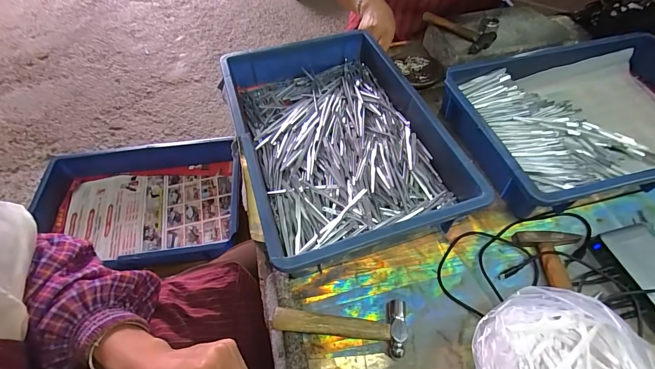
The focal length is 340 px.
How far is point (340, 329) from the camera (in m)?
0.390
